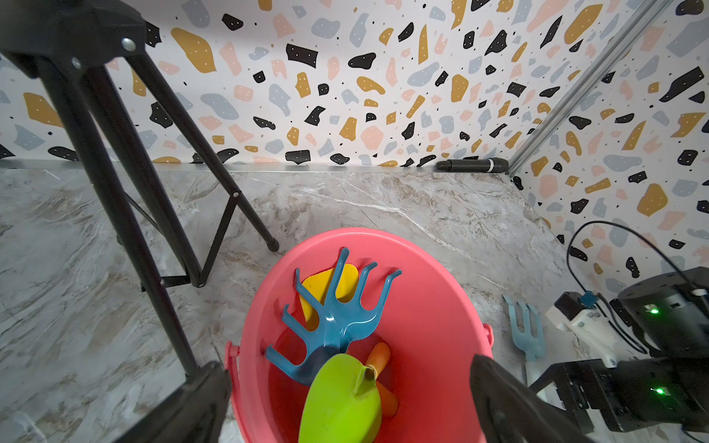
Under the convention that brightness falls off with distance from the lens in a depth image, which object shows up more brightly, the green spade or the orange handle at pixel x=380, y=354?
Options: the orange handle | the green spade
-> the green spade
If a cord tied at the lens exactly reached the orange handle, would it be too short for the green spade?
Options: yes | no
-> no
Zoomed in at the bottom of this image and scrolling up, which of the blue forked plastic rake or the green spade comes into view first?
Options: the blue forked plastic rake | the green spade
-> the green spade
